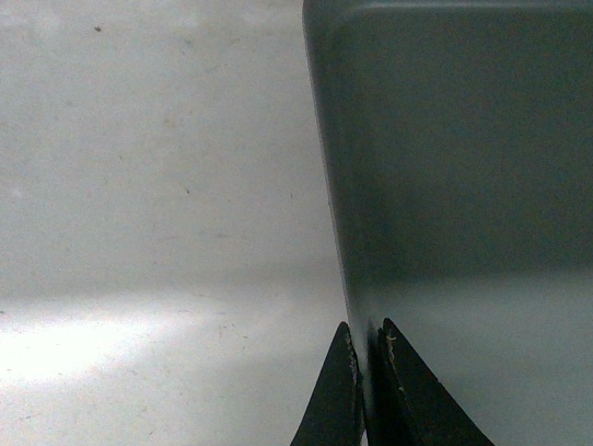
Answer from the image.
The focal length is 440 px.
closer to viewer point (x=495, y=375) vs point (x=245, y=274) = point (x=495, y=375)
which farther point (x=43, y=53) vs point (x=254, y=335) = point (x=43, y=53)
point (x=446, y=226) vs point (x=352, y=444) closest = point (x=352, y=444)
